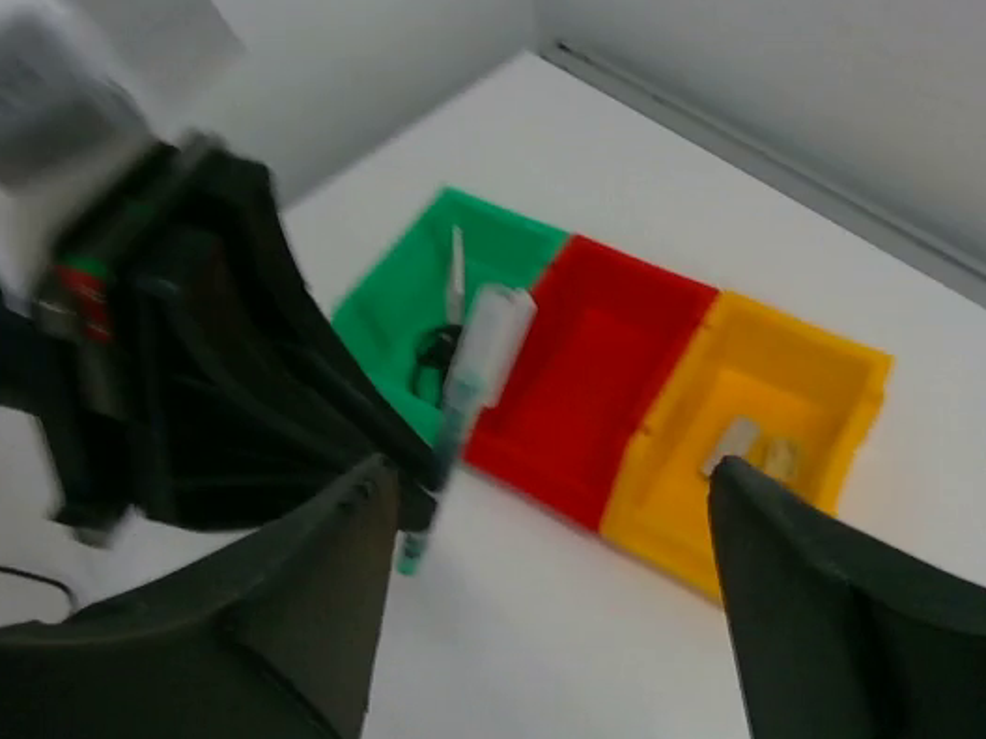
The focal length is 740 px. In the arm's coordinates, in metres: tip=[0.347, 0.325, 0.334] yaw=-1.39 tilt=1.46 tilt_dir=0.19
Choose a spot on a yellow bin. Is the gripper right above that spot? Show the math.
Yellow bin: pixel (760, 364)
Where the gripper would land: (628, 737)
Offset right in the picture ~ 0.111 m
Offset up in the picture ~ 0.234 m
Picture right, in the arm's axes = (cos(yaw), sin(yaw)) = (cos(-1.39), sin(-1.39)) = (0.180, -0.984)
Picture up, in the arm's axes = (-sin(yaw), cos(yaw)) = (0.984, 0.180)
Move = offset right * picture right + offset up * picture up = 0.111 * (0.180, -0.984) + 0.234 * (0.984, 0.180) = (0.250, -0.067) m
Goal = tip + move = (0.347, 0.325) + (0.250, -0.067) = (0.597, 0.258) m
Length of the move = sqrt(0.250**2 + (-0.067)**2) = 0.259 m
Lined up (within 0.02 m)? 0.259 >= 0.02, so no
